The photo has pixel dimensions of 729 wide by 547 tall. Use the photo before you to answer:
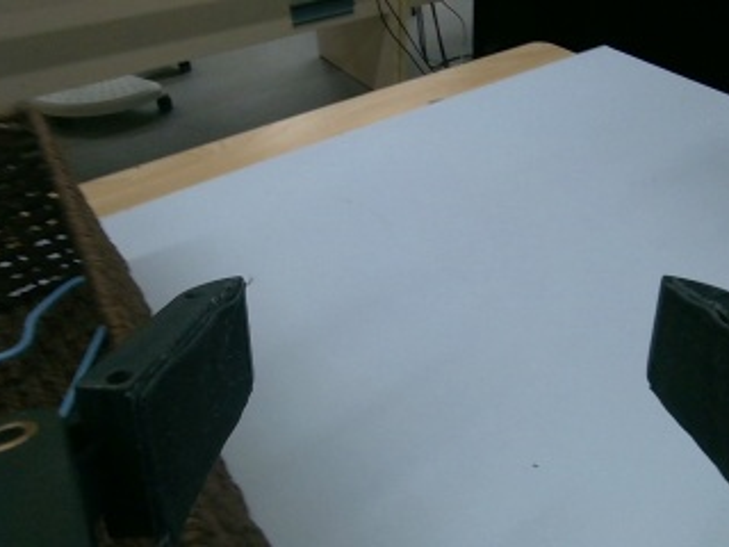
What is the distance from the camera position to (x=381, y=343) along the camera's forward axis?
30.4 cm

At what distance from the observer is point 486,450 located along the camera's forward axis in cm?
25.2

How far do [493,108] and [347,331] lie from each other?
1.050ft

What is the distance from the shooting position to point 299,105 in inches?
68.99

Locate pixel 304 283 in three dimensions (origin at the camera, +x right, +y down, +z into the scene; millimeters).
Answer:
(-41, 7, 343)

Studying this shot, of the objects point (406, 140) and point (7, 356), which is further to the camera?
point (406, 140)

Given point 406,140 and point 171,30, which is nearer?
point 406,140

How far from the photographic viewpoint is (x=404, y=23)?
1559 mm

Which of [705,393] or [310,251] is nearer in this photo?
[705,393]

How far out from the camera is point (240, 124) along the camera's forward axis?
1.676 metres

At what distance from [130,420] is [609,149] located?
1.574ft

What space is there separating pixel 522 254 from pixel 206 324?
0.307 m

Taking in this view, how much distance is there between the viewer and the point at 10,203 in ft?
0.987

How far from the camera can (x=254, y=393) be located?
284 millimetres

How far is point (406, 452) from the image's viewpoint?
0.832 feet

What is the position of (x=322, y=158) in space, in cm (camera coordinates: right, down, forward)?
(-3.7, -10.4, 45.2)

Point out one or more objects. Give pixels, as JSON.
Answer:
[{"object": "blue hanger", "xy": [30, 329]}]

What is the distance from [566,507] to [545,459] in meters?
0.024
